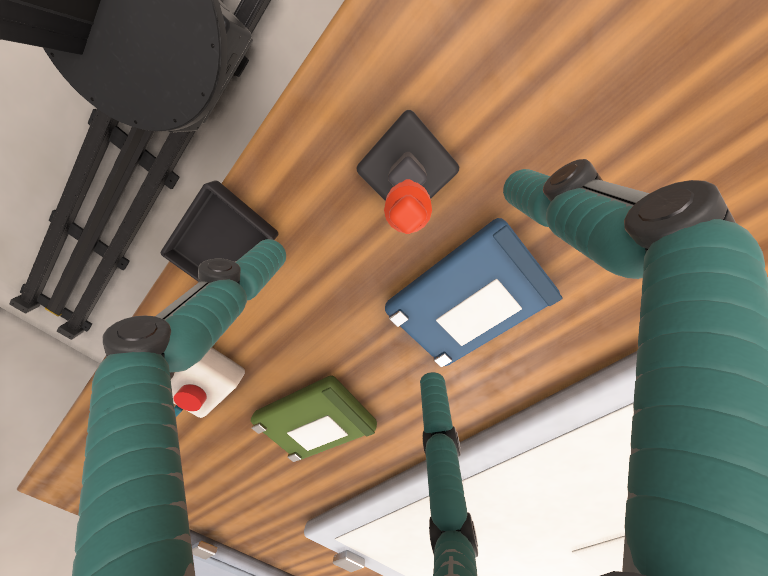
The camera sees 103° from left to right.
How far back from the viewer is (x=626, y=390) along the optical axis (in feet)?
1.374

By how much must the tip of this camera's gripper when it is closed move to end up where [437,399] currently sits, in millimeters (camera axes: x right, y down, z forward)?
(19, 65, 9)

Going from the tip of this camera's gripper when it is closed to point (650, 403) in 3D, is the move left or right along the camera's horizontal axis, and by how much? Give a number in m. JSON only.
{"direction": "right", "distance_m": 0.027}

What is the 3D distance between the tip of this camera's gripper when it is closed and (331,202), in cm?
22.3

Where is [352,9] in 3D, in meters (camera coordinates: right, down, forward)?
(-0.028, -0.244, 0.271)

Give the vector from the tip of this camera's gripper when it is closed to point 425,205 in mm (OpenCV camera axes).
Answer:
(12, -44, 4)

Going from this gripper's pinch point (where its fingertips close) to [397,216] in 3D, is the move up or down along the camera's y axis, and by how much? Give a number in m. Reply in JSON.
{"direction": "up", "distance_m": 0.037}

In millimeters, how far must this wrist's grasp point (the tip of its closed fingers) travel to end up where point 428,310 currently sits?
226

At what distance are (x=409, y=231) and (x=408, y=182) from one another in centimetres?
3.2

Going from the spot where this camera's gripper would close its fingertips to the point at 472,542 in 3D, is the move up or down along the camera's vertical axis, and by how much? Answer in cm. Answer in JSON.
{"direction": "down", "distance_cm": 10.3}

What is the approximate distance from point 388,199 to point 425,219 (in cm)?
2.5

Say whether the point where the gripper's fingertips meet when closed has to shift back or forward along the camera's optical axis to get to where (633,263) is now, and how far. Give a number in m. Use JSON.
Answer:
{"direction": "back", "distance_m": 0.099}

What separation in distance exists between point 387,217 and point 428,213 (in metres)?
0.024

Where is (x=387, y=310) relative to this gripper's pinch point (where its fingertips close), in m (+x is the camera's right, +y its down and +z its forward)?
(-0.007, 0.030, 0.226)

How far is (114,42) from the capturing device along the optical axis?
701 mm

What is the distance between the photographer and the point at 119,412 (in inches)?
2.60

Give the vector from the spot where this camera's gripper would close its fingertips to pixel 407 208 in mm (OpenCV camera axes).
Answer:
(1, -40, -3)

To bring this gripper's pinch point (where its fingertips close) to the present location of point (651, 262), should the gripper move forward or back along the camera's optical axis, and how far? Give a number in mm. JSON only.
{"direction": "back", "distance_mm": 106}

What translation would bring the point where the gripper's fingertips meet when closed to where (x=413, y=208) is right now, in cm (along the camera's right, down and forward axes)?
(0.4, -4.1, -0.3)

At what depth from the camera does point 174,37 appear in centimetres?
68.9
